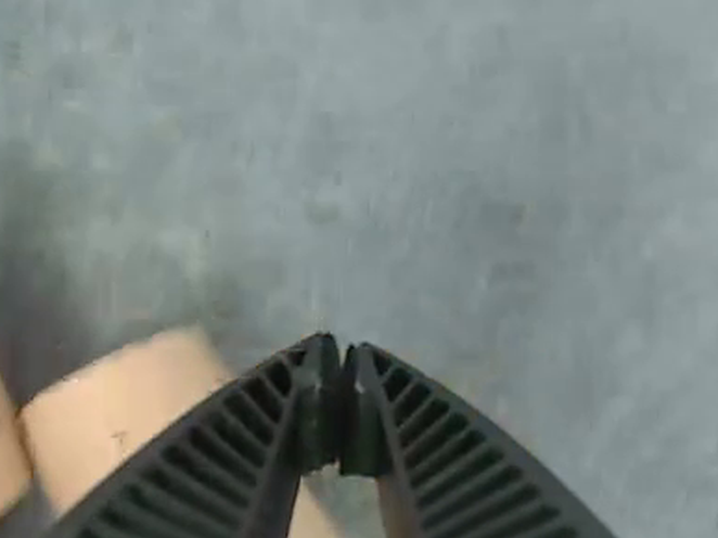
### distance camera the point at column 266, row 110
29.1 centimeters

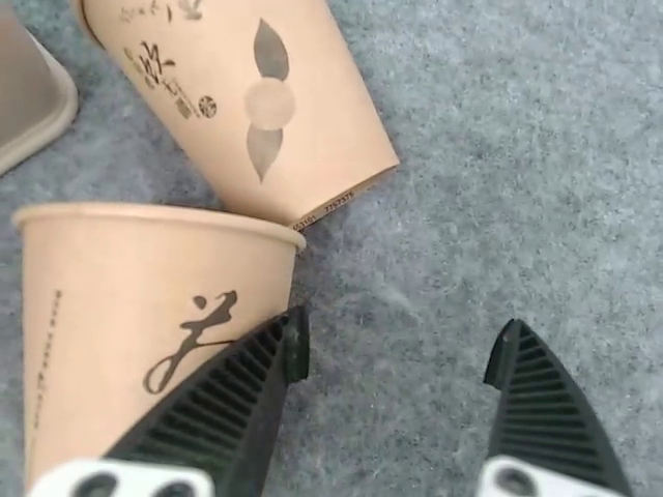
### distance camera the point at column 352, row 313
16.9 centimeters

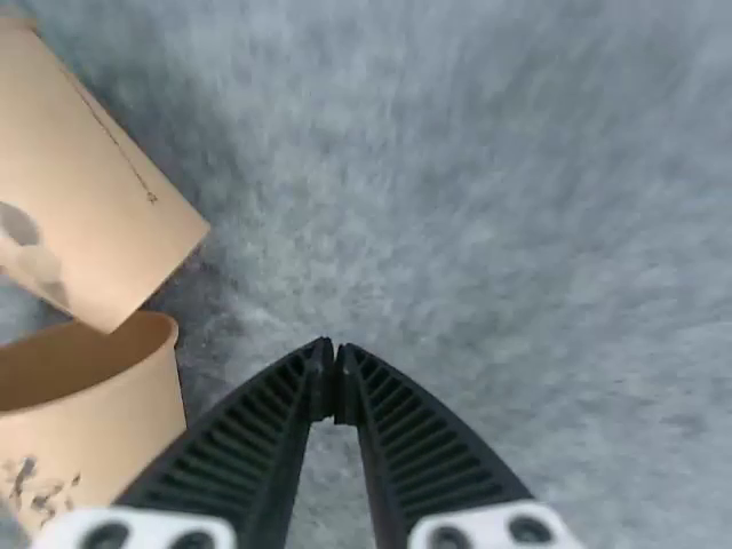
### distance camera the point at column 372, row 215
21.3 centimeters

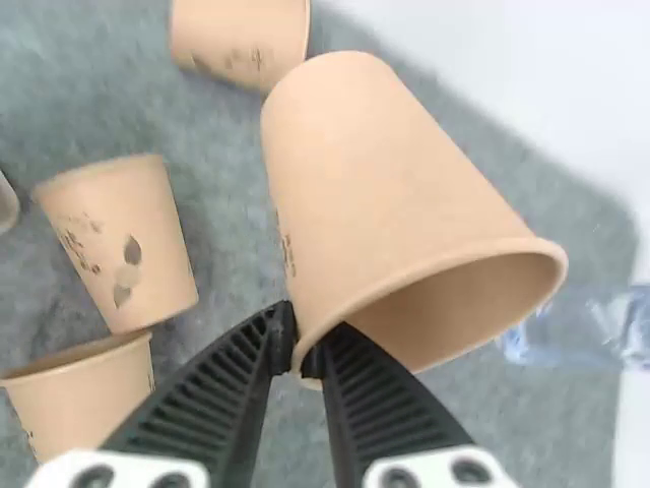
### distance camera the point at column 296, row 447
32.8 centimeters

